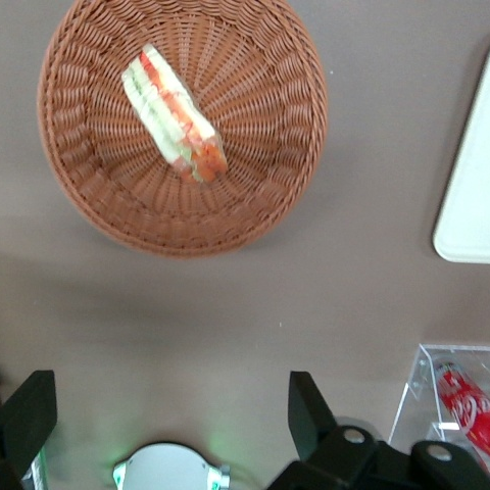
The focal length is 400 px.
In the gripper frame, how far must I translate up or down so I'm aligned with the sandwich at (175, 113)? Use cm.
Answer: up by 14.0
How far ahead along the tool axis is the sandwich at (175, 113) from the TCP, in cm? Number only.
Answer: 21.3
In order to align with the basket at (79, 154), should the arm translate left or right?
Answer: left
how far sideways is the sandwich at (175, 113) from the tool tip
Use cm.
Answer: left by 1.3
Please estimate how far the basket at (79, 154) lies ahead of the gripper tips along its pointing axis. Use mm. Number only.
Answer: 301
